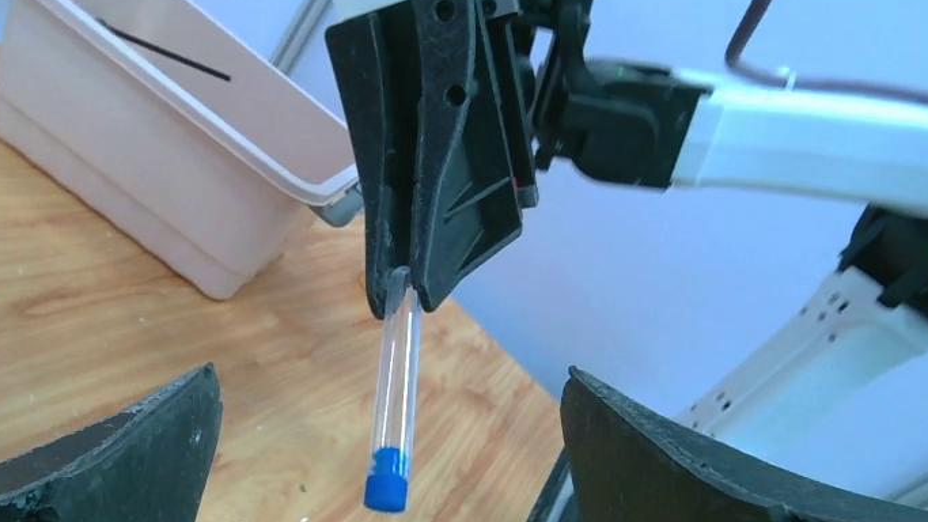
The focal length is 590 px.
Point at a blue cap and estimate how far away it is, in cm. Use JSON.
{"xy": [385, 491], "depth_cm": 16.8}
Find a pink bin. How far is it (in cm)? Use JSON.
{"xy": [201, 158], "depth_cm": 43.3}
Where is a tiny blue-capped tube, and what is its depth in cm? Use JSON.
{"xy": [393, 428], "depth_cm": 17.7}
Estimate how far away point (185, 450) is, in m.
0.121
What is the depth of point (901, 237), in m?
0.376
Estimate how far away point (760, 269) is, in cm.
71.1
